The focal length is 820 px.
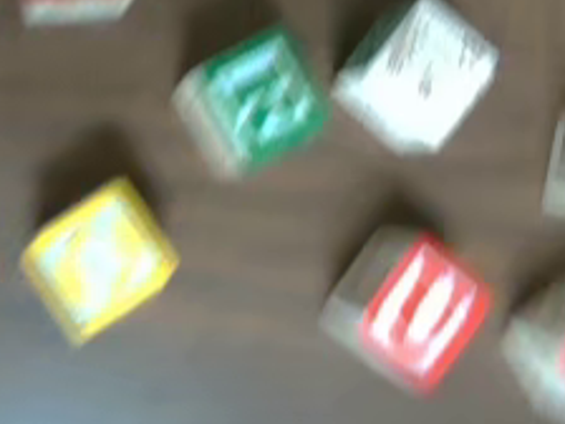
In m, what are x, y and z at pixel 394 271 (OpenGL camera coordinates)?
(0.031, -0.016, -0.240)

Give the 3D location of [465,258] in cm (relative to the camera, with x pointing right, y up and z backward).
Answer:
(5.8, -1.5, -27.9)

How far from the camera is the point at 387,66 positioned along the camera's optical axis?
236 mm

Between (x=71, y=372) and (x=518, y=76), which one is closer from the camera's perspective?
(x=71, y=372)

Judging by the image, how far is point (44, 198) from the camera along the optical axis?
23.9 cm

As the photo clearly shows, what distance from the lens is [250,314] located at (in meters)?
0.259

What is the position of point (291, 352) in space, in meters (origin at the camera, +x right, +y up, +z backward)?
(0.002, -0.044, -0.263)

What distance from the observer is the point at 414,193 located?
0.897 ft

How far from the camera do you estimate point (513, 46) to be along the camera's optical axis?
0.924 feet

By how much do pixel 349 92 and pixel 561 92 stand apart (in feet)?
0.251

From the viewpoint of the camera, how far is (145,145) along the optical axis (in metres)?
0.247

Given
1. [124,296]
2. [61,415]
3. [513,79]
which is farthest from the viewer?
[513,79]

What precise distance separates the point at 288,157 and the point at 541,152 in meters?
0.087

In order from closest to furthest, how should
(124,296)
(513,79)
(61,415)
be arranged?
1. (124,296)
2. (61,415)
3. (513,79)

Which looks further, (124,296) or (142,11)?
(142,11)

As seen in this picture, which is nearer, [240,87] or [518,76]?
[240,87]

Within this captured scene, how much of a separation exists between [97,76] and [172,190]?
0.136ft

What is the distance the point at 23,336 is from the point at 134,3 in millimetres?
106

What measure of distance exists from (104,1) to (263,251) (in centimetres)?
9.1

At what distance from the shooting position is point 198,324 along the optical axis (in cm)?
25.4

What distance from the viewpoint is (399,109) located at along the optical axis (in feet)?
0.787

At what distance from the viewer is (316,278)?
0.265 m

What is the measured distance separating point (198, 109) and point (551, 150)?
0.123m
